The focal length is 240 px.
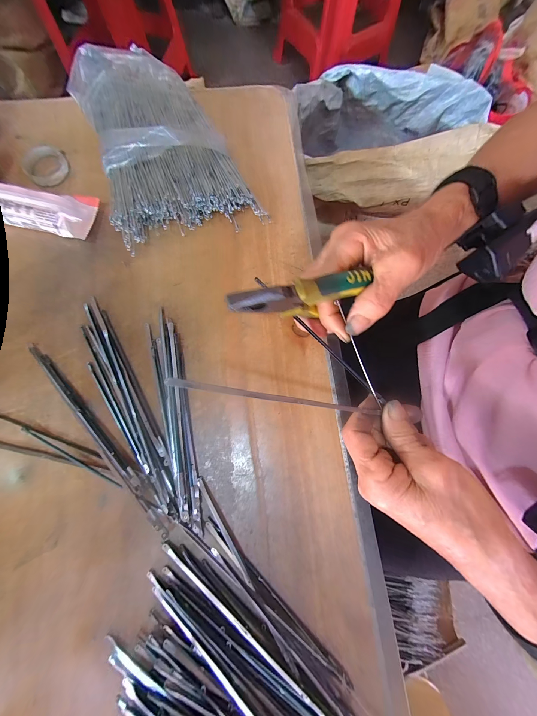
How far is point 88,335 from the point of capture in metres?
0.247

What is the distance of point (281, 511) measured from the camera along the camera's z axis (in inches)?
8.81

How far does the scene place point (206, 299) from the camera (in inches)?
10.34

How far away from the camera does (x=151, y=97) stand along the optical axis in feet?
0.934

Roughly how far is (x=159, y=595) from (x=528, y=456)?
33.2 centimetres

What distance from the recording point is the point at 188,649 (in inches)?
7.57

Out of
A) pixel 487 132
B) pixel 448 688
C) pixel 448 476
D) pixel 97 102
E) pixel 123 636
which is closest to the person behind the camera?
pixel 448 476

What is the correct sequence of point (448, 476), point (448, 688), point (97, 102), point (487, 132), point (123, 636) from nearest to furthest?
point (448, 476)
point (123, 636)
point (97, 102)
point (487, 132)
point (448, 688)

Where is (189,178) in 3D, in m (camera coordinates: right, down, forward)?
(-0.089, -0.202, 0.272)

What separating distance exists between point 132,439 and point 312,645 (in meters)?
0.228

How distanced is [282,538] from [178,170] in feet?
1.305

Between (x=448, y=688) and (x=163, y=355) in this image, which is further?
(x=448, y=688)

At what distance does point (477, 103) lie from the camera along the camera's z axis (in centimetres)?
39.4

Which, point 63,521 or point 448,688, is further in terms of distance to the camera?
point 448,688

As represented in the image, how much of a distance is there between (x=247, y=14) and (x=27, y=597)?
2.136m

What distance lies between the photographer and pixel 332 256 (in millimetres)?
180

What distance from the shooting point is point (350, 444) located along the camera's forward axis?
18.8cm

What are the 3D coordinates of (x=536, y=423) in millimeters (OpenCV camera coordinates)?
(220, 54, 199)

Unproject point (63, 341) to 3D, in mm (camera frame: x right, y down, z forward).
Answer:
(-212, -17, 249)

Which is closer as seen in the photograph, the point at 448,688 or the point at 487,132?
the point at 487,132

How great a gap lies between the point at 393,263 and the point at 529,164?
0.177 metres

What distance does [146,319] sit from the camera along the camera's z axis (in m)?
0.255

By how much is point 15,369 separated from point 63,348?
48 mm
